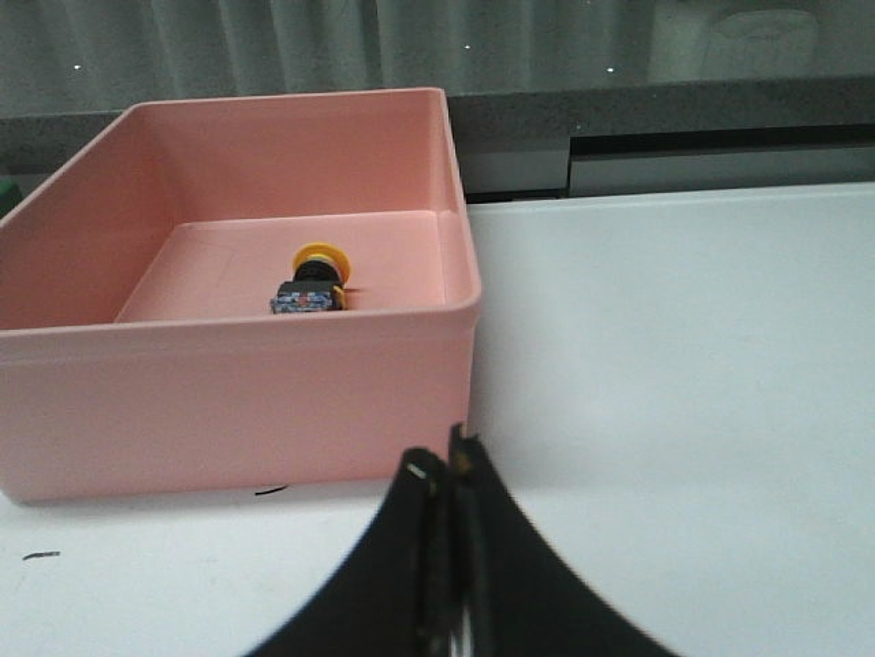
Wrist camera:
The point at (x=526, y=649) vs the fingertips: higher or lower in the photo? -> Lower.
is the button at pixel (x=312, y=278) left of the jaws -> Yep.
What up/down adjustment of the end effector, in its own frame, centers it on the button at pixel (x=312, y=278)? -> 60 millimetres down.
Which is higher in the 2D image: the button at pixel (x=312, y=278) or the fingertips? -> The button at pixel (x=312, y=278).
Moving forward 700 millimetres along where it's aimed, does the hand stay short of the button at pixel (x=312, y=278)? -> Nope.
